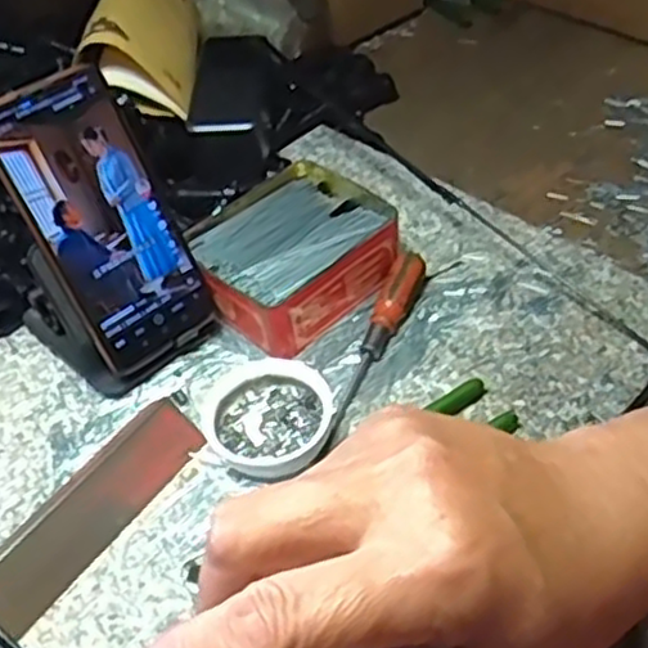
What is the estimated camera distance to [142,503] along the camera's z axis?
482mm

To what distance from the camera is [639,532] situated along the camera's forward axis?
0.722 feet

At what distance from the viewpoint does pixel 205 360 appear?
558mm

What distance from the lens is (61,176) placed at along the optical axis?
0.49 metres

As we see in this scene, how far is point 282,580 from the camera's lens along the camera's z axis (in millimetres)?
185

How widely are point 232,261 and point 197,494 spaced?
0.16 metres

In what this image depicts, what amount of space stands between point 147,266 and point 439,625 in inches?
15.14

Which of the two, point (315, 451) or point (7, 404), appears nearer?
point (315, 451)

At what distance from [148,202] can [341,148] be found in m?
0.24

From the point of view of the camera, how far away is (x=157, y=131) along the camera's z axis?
2.139 feet

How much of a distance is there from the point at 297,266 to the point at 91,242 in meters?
0.13

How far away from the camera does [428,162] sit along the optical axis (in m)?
0.73

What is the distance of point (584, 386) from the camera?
20.03 inches

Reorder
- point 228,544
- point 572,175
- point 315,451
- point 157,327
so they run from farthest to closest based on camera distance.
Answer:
point 572,175, point 157,327, point 315,451, point 228,544

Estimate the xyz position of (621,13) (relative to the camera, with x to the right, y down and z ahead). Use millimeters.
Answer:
(303, -314, 855)

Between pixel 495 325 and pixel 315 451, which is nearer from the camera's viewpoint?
pixel 315 451

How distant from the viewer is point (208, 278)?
55.2 cm

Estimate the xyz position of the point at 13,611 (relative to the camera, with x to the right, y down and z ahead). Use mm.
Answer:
(-156, 146, 440)

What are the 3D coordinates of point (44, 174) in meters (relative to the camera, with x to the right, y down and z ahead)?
(-0.154, -0.082, 0.486)

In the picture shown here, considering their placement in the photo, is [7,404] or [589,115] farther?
[589,115]

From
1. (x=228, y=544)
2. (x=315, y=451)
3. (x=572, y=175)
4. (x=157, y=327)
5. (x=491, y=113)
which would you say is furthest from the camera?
(x=491, y=113)

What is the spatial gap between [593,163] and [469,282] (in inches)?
7.74

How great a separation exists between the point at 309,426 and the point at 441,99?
43.1cm
